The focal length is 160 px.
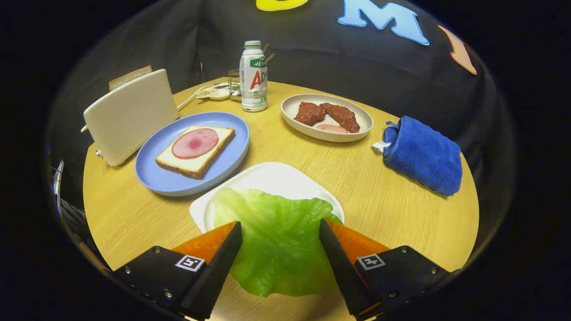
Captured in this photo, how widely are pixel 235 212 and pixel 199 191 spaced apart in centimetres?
6.3

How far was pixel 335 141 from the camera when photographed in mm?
266

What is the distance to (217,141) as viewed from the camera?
0.753 ft

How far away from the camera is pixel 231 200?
155mm

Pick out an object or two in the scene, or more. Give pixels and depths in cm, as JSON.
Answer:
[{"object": "tray", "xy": [266, 176], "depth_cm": 20.4}]

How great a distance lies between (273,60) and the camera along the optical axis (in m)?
0.545

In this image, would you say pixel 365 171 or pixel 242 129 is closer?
pixel 365 171

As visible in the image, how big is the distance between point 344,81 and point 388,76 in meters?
0.181

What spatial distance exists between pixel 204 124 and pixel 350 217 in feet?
1.040

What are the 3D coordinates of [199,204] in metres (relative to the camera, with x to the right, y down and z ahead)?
(-0.097, 0.058, 0.153)

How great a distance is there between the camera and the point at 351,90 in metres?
0.498

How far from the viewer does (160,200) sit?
0.532 ft

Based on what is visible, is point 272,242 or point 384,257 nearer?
point 384,257

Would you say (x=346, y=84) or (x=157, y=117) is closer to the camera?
(x=157, y=117)

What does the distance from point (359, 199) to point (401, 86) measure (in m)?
0.517

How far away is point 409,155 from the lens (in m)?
0.198

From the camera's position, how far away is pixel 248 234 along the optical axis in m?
0.127

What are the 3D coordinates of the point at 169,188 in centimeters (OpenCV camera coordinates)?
(-16.2, 4.6, 17.2)
